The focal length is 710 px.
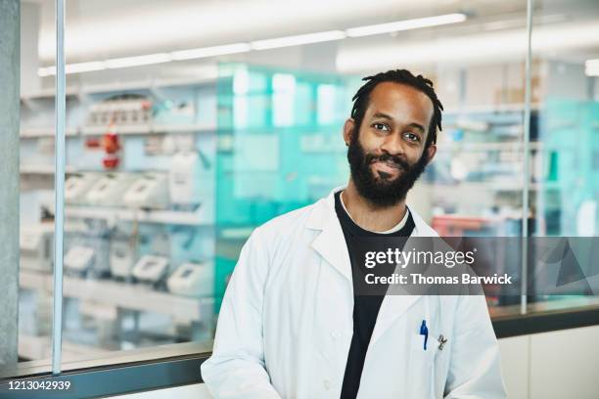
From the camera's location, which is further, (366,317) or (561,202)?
(561,202)

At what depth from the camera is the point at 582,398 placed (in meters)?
3.20

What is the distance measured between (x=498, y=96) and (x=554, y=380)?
16.2ft

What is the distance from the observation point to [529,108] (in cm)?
314

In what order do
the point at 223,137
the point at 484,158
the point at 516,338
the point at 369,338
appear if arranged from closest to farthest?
the point at 369,338 < the point at 516,338 < the point at 223,137 < the point at 484,158

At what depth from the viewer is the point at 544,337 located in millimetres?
3033

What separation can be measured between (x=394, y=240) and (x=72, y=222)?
4.61 metres

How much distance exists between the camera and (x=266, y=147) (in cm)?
571

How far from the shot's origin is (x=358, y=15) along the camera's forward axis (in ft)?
20.1

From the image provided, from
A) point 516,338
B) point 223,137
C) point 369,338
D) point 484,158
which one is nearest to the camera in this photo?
point 369,338

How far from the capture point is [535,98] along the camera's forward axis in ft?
22.3

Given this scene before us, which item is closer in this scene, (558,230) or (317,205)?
(317,205)

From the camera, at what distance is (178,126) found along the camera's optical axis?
224 inches

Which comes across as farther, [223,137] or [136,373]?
[223,137]

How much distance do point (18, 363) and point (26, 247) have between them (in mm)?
4117

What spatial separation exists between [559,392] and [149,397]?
189 centimetres

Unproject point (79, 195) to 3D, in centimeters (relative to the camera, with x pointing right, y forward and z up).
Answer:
(-183, 593, 4)

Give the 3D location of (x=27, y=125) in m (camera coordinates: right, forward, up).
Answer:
(-2.38, 6.24, 0.65)

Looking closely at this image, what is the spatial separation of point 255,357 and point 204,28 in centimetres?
467

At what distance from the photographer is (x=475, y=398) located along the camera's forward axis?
1.90 m

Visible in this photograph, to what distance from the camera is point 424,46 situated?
7.28m

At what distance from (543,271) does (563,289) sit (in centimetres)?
11

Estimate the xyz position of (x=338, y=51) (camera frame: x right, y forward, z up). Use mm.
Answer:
(342, 6301, 1310)
